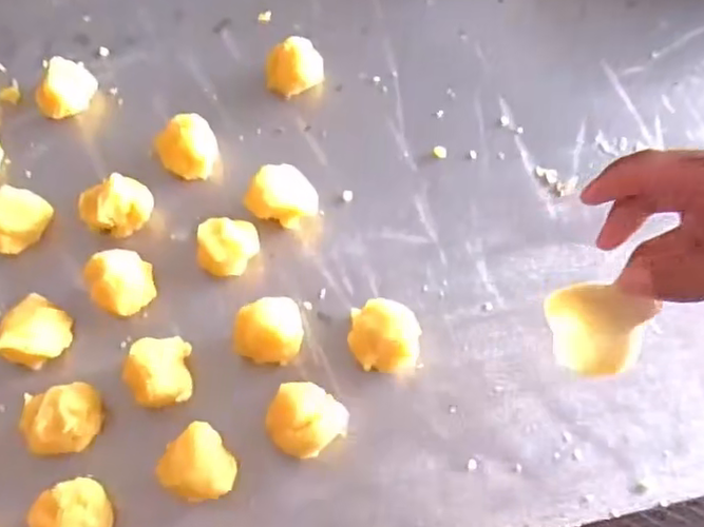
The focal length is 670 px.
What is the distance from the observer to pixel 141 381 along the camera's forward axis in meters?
0.324

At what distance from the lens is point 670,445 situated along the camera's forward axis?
32.7 cm

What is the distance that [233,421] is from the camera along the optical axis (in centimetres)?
34.0

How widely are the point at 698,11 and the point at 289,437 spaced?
1.296 feet

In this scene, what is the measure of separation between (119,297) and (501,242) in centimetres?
20.8

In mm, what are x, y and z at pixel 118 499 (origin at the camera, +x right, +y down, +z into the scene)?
(-109, 110, 322)

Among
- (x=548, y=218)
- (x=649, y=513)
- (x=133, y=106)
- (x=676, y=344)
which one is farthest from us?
(x=133, y=106)

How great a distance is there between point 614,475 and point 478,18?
301 mm

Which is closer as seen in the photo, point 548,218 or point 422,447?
point 422,447

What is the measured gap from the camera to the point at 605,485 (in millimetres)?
318

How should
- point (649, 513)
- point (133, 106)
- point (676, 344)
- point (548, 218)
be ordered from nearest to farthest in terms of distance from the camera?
point (649, 513) → point (676, 344) → point (548, 218) → point (133, 106)

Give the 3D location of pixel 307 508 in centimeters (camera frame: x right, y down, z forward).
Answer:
(-2.1, 11.5, 31.9)

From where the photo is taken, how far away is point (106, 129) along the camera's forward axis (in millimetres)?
421

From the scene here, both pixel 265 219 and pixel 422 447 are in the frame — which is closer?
pixel 422 447

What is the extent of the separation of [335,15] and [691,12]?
24.5 centimetres

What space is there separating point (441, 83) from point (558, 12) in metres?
0.107

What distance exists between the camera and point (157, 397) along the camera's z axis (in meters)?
0.325

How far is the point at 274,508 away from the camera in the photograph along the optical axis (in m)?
0.320

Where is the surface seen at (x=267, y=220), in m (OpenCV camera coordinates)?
(-0.047, -0.024, 0.381)

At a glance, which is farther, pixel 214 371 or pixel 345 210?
pixel 345 210

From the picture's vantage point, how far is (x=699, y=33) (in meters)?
0.441

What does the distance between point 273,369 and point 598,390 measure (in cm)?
16.8

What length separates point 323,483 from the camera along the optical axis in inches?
12.77
